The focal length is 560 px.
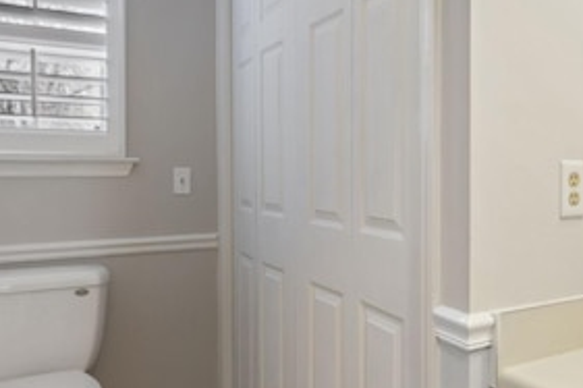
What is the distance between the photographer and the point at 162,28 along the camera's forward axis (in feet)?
7.97

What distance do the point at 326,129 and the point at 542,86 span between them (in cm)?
68

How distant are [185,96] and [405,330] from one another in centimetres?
158

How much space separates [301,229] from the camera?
1754 millimetres

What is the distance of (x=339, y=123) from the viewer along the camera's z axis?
5.00ft

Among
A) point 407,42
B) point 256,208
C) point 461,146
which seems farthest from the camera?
point 256,208

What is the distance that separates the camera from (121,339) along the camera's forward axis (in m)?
2.42

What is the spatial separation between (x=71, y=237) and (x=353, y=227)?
1.33 m

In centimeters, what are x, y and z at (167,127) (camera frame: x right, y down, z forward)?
(-49, -28, 245)

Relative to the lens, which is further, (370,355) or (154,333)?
(154,333)

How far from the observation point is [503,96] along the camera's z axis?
0.99 m

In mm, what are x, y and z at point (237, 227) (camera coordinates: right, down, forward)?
(-203, 136, 2405)

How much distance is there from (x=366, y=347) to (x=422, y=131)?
0.60m

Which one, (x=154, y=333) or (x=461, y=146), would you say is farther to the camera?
(x=154, y=333)

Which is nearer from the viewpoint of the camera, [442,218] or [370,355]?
[442,218]

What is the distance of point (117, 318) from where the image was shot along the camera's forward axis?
241cm

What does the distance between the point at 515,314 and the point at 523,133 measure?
342mm

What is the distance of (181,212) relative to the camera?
248 cm

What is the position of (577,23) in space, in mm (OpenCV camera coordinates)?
(587, -348, 1065)

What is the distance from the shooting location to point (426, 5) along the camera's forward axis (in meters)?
1.07

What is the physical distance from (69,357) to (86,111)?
91 centimetres

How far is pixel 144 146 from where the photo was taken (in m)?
2.41

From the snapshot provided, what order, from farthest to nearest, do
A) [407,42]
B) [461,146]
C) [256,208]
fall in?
1. [256,208]
2. [407,42]
3. [461,146]
